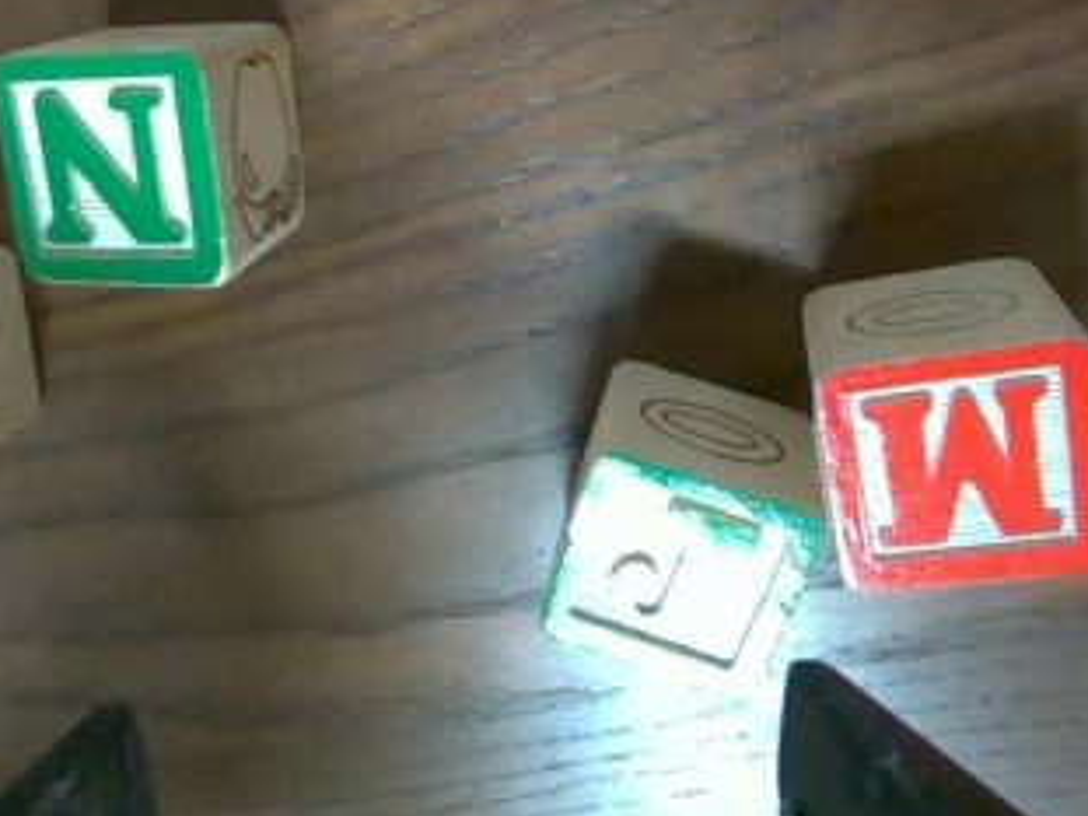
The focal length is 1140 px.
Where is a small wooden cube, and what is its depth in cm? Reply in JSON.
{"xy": [145, 113], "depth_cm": 14.1}
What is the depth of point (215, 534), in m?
0.201
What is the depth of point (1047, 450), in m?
0.129
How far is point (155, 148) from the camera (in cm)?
14.2
